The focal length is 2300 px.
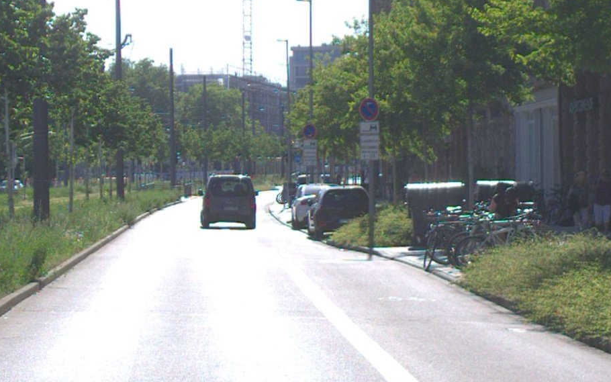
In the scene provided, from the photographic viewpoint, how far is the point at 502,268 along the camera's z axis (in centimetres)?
3409

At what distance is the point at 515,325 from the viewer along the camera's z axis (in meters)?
27.1

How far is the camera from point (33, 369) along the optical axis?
18890 mm

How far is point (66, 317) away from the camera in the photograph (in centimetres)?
2556

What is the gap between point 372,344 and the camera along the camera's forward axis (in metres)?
22.8

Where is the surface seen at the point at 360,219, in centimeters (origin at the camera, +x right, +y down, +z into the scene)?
(153, 78, 6361)

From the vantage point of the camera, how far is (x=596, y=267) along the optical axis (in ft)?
95.2

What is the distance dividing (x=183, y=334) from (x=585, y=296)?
529 centimetres

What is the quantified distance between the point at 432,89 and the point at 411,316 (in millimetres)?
36734

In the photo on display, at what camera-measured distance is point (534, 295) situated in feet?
97.9

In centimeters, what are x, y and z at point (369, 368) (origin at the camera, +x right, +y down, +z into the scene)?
(55, 151, 1982)

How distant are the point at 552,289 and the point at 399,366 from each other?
853 cm

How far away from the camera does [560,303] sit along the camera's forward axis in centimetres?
2646

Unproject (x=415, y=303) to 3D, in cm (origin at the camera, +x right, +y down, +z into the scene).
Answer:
(145, 148, 3040)

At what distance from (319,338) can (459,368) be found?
11.2 feet

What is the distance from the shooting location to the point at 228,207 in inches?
3048
